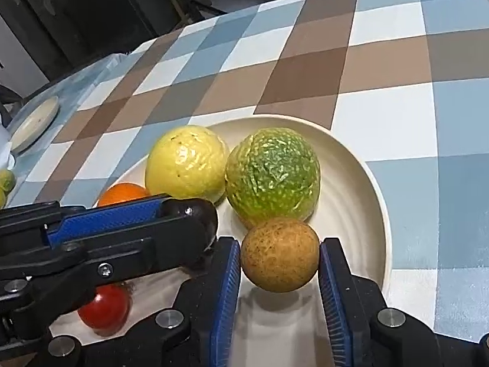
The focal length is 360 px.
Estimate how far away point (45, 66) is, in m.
2.530
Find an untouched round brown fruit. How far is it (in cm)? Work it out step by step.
Location: (278, 250)
Edges: (280, 217), (280, 292)
Apparent size = 292 - 217 = 75 px
True size ≈ 2.6 cm
Distance from the camera = focal length × true size / apparent size = 360 × 2.6 / 75 = 12.5 cm
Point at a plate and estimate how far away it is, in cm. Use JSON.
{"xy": [39, 119], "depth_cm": 79.0}
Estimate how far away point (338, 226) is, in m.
0.165
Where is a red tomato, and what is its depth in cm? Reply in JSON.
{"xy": [105, 314], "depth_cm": 16.4}
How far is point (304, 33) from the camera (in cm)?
33.4
